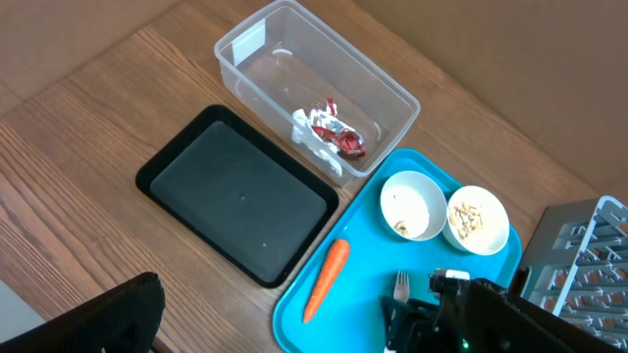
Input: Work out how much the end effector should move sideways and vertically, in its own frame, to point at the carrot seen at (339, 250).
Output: 1.5 in right, 9.8 in down.
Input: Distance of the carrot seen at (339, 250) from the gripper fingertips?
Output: Roughly 16.3 in.
